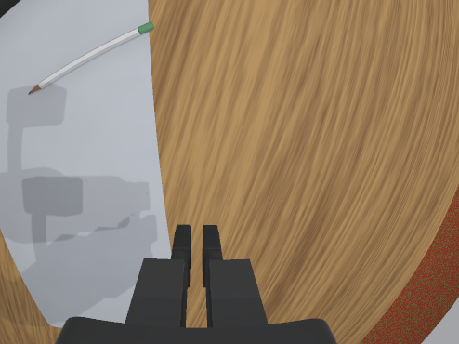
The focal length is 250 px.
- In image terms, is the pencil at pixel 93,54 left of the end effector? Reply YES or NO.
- YES
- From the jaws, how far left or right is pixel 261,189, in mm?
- right: 61 mm
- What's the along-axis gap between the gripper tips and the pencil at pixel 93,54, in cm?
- 7.7 cm
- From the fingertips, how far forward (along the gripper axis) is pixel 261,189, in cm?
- 9.4 cm
